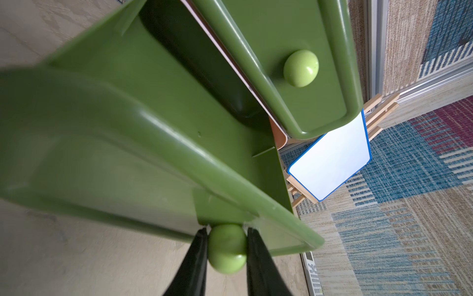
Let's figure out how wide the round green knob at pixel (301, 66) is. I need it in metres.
Approximately 0.023 meters.
